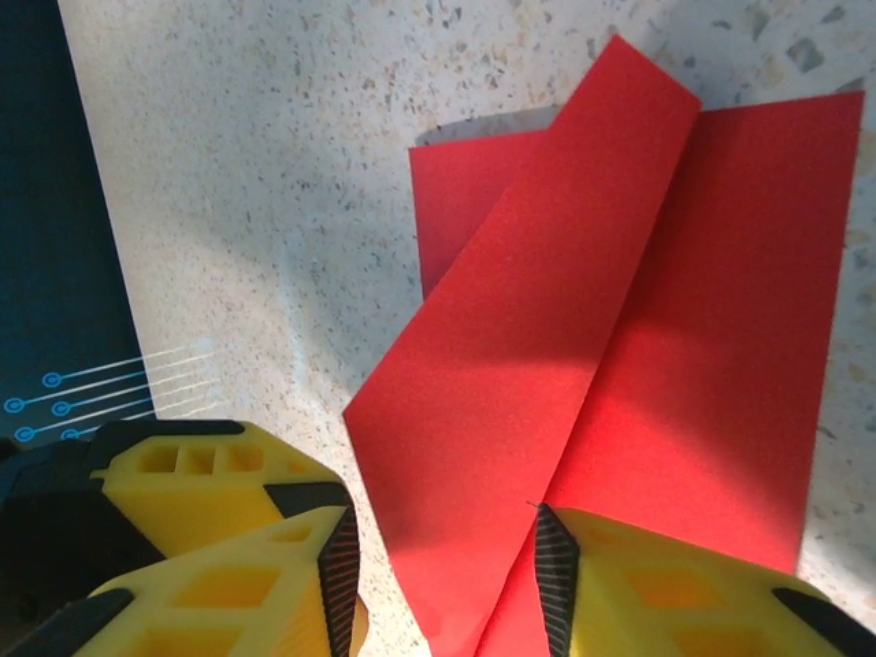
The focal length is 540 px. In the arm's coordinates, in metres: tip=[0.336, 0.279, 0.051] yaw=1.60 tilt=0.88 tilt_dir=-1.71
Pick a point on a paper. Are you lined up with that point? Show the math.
Paper: pixel (460, 420)
Where the gripper would land if lowered straight down: (592, 449)
Gap right in the picture ≈ -0.024 m
Gap up in the picture ≈ 0.004 m
Picture right, in the arm's axes = (cos(yaw), sin(yaw)) = (cos(1.60), sin(1.60)) = (-0.029, 1.000)
Picture up, in the arm's axes = (-sin(yaw), cos(yaw)) = (-1.000, -0.029)
Move = gap right · picture right + gap up · picture up = -0.024 · (-0.029, 1.000) + 0.004 · (-1.000, -0.029) = (-0.003, -0.024) m
Goal = tip + move = (0.336, 0.279) + (-0.003, -0.024) = (0.333, 0.255) m
Length of the move = √((-0.003)² + (-0.024)²) = 0.024 m
Lined up (within 0.02 m)? 0.024 ≥ 0.02, so no
